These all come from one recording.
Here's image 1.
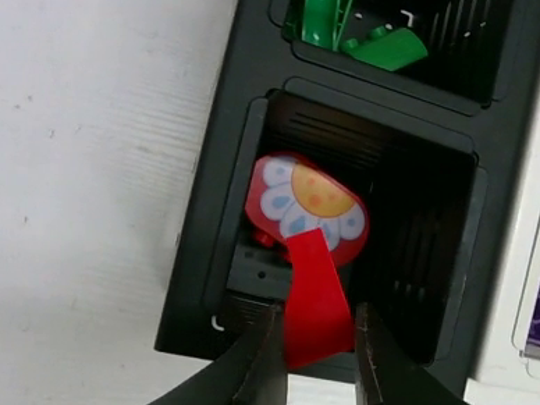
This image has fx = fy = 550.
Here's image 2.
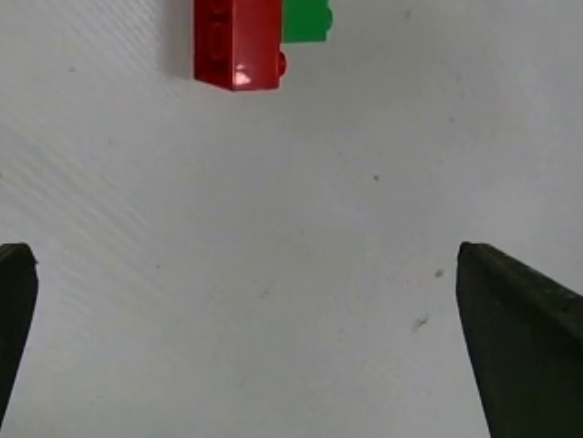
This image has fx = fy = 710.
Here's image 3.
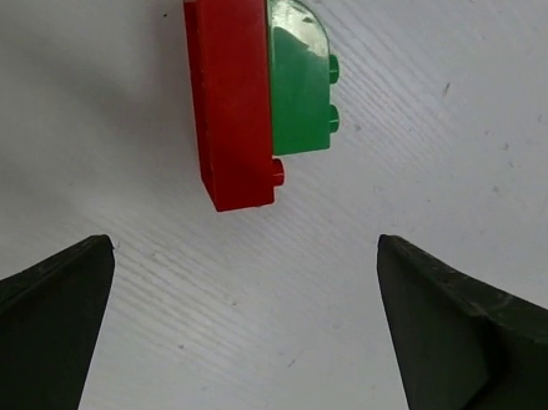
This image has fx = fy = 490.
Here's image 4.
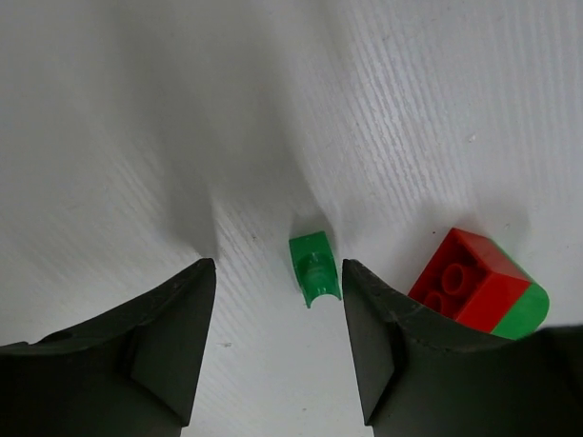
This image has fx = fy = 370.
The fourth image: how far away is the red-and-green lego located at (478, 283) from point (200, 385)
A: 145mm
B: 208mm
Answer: A: 145mm
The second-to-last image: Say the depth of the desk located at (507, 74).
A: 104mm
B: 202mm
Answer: B: 202mm
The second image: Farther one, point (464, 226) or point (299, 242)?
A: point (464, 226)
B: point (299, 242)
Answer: A: point (464, 226)
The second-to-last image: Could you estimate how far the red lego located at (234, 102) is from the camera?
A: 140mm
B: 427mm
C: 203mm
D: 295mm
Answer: A: 140mm
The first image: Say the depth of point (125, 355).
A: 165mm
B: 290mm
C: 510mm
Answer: B: 290mm
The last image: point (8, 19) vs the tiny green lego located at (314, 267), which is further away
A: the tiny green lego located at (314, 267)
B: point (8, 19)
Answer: A: the tiny green lego located at (314, 267)
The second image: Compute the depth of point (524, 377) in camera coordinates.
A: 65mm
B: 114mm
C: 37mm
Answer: B: 114mm
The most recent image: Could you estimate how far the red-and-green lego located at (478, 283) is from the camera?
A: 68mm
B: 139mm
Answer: B: 139mm
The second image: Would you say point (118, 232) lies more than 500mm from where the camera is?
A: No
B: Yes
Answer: A: No
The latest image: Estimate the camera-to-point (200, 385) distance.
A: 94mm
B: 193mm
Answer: B: 193mm
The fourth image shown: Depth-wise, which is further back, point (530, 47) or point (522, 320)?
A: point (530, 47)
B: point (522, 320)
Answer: B: point (522, 320)
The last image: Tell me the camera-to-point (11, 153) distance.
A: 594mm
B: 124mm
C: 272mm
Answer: B: 124mm
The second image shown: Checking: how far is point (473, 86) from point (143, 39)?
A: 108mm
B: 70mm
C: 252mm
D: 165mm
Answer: D: 165mm
